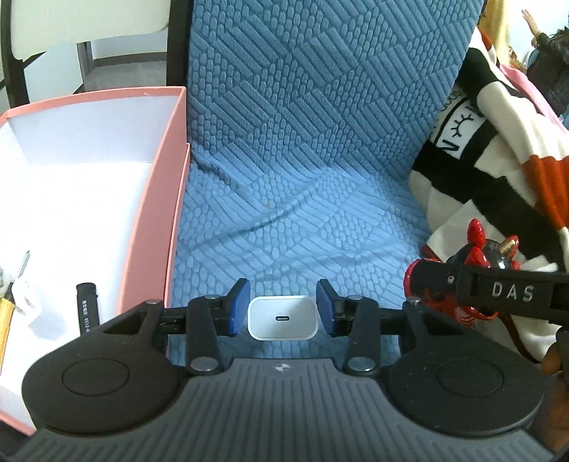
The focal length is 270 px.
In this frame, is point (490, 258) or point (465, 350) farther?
point (490, 258)

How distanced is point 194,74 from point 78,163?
22.8 cm

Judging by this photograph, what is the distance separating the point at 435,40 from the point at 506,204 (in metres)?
0.228

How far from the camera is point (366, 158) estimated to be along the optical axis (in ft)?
1.294

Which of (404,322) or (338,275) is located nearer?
(404,322)

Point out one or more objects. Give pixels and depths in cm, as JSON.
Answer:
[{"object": "black cylinder", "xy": [86, 307], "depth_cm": 20.0}, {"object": "pink box", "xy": [156, 199], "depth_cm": 18.7}, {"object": "white charger", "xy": [283, 317], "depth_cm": 13.4}]

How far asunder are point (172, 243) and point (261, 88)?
0.685 ft

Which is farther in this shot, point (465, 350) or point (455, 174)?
point (455, 174)

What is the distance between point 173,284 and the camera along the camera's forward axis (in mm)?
248

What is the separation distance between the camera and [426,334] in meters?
0.069

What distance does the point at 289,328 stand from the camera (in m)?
0.131

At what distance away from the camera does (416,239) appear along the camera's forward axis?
0.352m

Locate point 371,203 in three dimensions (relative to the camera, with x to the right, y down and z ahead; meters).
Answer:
(0.132, -0.031, 0.379)

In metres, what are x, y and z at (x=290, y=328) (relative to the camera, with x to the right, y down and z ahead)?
(0.004, 0.054, 0.131)

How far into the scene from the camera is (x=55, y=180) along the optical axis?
0.287m

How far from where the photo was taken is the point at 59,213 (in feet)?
0.855

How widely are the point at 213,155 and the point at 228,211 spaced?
0.301ft

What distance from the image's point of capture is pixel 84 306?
20.0cm
